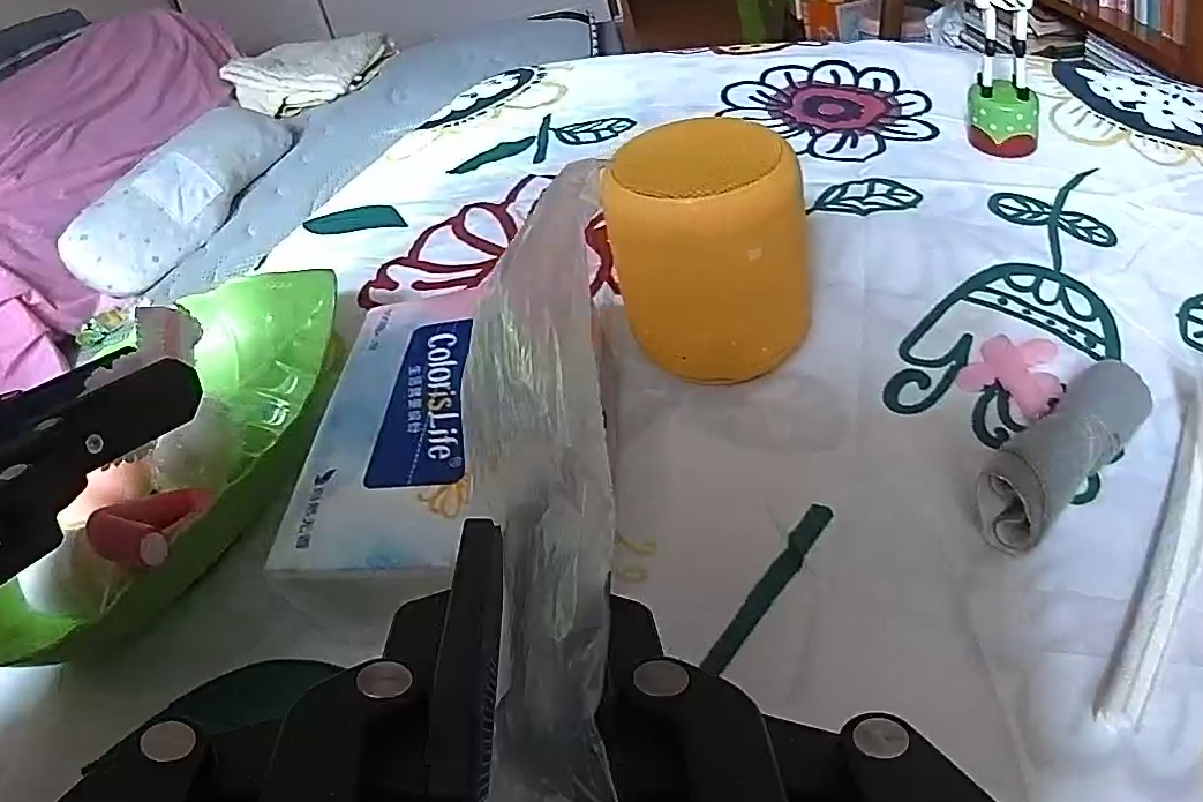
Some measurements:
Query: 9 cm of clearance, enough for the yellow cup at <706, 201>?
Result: yep
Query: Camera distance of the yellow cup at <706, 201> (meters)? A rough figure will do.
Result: roughly 0.21 m
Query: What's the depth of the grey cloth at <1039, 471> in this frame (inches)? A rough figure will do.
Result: roughly 6 in
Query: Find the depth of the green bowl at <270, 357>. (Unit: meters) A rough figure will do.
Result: roughly 0.34 m
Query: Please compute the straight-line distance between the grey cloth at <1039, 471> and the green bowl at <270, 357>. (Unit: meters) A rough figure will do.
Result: roughly 0.33 m
